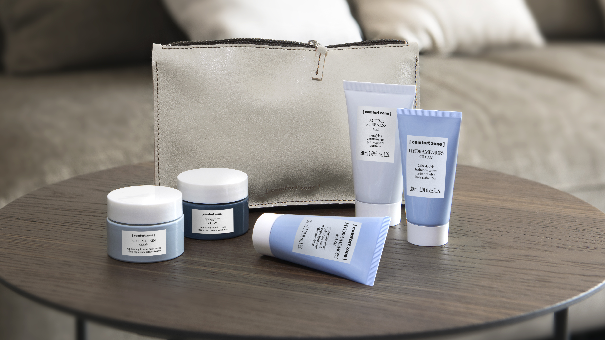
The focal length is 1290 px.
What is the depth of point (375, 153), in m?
0.982
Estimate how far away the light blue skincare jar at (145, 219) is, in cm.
92.3
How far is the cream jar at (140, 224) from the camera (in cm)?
92.3
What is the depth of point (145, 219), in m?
0.903
